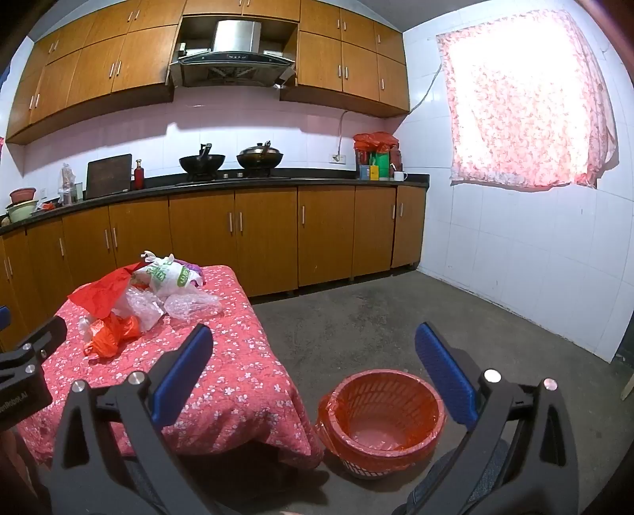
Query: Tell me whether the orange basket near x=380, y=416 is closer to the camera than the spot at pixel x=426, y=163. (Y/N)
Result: Y
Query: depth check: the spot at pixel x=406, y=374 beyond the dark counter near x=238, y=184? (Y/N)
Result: N
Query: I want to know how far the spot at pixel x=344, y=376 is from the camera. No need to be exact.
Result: Its depth is about 93 cm.
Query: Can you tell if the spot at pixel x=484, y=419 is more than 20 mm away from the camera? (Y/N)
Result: Y
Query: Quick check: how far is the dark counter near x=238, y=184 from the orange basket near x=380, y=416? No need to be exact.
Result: Straight line: 127 cm.
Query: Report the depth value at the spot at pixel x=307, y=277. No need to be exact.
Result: The camera is 163 cm from the spot at pixel x=307, y=277.
